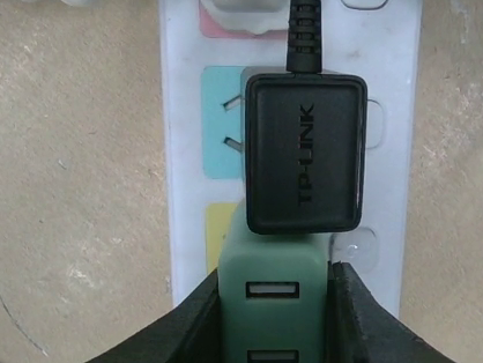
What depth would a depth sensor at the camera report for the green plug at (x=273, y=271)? The z-distance from the camera to the green plug at (x=273, y=271) is 0.115 m.
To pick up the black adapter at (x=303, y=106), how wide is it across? A grasp on the black adapter at (x=303, y=106) requires a jaw opening of about 0.026 m.
